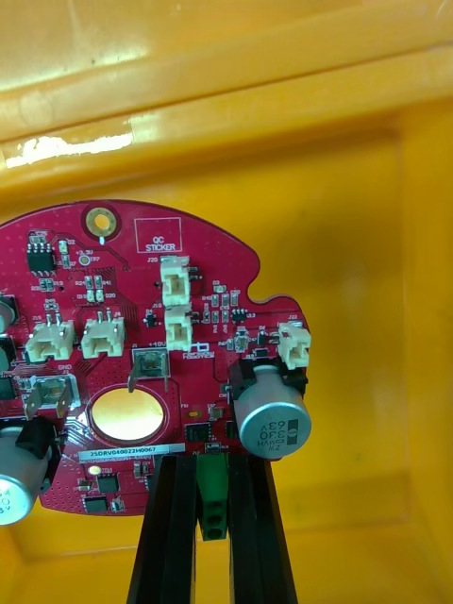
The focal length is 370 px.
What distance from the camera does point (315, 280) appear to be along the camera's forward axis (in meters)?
0.209

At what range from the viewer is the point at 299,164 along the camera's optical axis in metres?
0.188

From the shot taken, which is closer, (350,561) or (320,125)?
(320,125)

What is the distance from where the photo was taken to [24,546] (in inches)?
11.31

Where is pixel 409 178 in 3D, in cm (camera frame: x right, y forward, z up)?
(9.7, 18.7, 5.8)

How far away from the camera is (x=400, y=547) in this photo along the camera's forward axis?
0.261m

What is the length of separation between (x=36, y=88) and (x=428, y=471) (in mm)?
288

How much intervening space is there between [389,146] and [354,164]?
1.9cm

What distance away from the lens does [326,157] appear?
187 mm

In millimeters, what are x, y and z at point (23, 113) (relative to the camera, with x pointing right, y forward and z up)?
(-67, 126, 61)

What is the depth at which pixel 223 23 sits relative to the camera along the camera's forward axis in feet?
0.556

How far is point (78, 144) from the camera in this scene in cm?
12.8

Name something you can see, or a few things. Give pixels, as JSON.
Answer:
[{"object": "round red circuit board", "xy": [142, 359]}]

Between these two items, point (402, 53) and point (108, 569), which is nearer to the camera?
point (402, 53)

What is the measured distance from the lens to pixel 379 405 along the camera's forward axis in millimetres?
236

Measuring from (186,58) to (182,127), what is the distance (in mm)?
21

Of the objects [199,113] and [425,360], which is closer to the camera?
[199,113]
